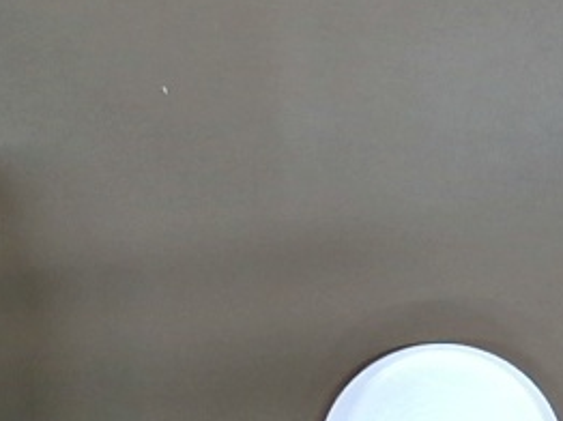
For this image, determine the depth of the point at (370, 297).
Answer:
62.6 centimeters
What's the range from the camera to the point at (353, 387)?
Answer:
61.9 centimeters
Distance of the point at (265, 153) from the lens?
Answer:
63.2 centimeters
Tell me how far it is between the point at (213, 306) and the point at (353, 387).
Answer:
12.2 centimeters
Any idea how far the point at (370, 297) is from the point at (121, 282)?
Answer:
18.9 centimeters
